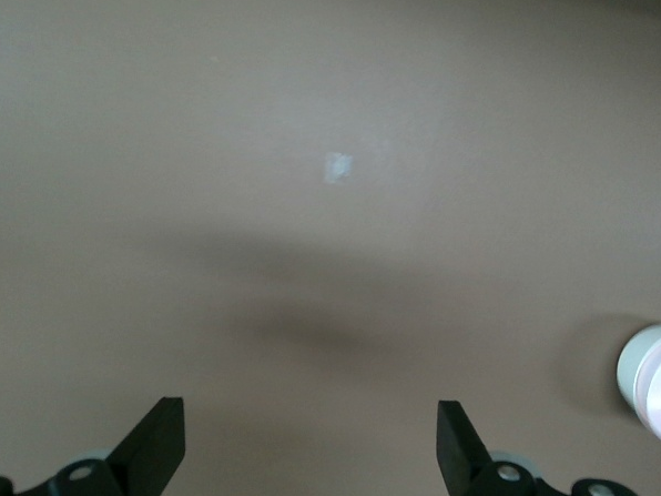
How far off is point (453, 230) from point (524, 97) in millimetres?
151

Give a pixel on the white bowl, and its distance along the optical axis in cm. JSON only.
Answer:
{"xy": [637, 362], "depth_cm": 43.3}

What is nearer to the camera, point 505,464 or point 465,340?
point 505,464

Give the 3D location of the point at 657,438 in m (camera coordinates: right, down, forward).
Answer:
(0.376, 0.219, 0.484)

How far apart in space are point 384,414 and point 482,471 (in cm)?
39.6

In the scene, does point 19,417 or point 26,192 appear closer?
point 26,192

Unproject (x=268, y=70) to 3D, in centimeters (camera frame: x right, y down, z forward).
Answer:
(-6.1, -17.5, 42.4)

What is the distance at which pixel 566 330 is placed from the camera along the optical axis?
0.465 meters

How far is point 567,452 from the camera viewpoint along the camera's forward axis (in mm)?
488

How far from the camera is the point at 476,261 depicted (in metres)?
0.453

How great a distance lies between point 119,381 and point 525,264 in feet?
1.510

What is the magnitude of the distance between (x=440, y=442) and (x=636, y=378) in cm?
40.6

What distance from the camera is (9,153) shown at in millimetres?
438

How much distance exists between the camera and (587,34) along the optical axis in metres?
0.417

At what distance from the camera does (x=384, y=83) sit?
425mm

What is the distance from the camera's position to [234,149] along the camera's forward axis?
1.433 feet

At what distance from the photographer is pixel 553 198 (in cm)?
44.2

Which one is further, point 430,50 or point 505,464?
point 430,50
